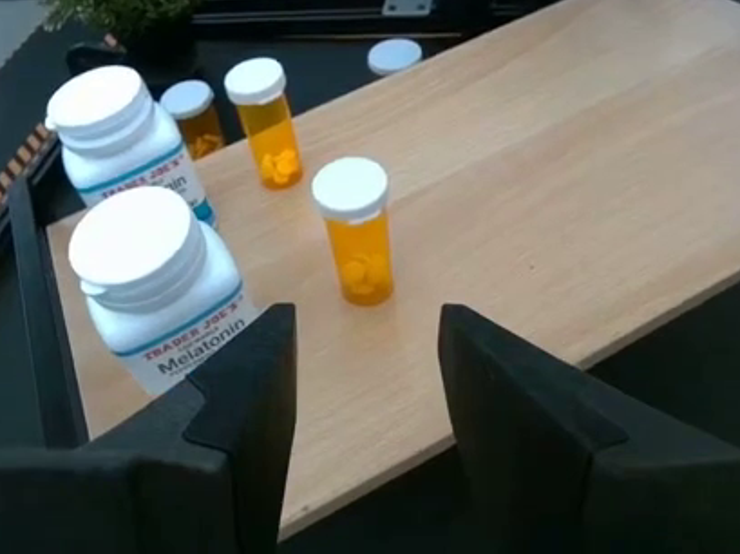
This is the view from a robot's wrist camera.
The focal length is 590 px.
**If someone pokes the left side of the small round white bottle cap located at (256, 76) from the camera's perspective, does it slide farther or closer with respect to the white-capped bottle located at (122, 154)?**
Farther

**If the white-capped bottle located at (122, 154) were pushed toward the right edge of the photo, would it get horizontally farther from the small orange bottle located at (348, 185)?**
No

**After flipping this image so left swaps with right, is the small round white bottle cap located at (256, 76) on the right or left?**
Right

